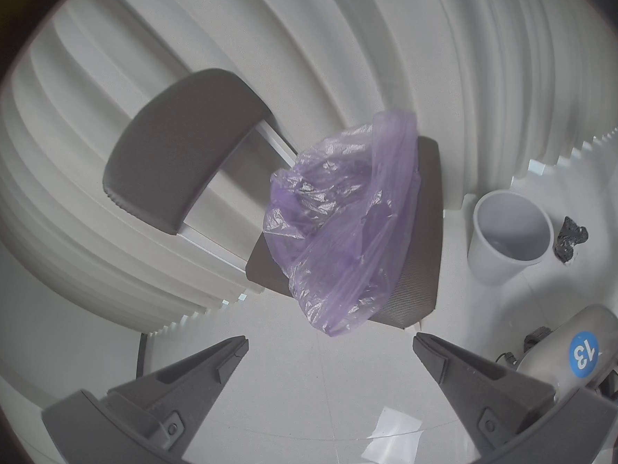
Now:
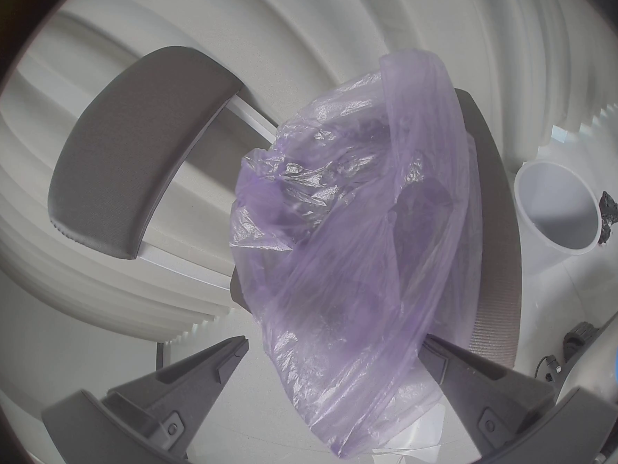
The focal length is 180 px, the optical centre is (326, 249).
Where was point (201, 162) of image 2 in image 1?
[231, 169]
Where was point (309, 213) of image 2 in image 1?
[316, 217]
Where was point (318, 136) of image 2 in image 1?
[325, 165]
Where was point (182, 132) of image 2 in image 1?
[226, 146]
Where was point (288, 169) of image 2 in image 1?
[304, 187]
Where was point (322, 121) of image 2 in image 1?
[329, 155]
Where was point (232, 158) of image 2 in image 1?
[256, 170]
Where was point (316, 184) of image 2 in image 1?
[322, 199]
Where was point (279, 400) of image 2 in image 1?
[264, 390]
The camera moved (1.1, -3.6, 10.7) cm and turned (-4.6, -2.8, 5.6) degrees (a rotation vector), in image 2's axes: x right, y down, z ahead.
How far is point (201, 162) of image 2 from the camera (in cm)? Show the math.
Match in image 1: (231, 169)
Lens distortion: too large to triangulate
Depth: about 31.8 cm
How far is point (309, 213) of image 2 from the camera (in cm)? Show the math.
Match in image 1: (316, 217)
Lens distortion: small
Corrected for the turn = (316, 217) rotated by (4.6, 2.8, -5.6) degrees = (321, 203)
Disparity in x = 321 - 309 = 12 px
Pixels from centre = 321 - 326 = -5 px
Depth = (focal length * move right - pixels from centre * move ahead) / disparity = (180 * 1.1 - (-5) * 10.7) / 12 = (198 - (-53.5)) / 12 = 251.5 / 12 = 21.0 cm
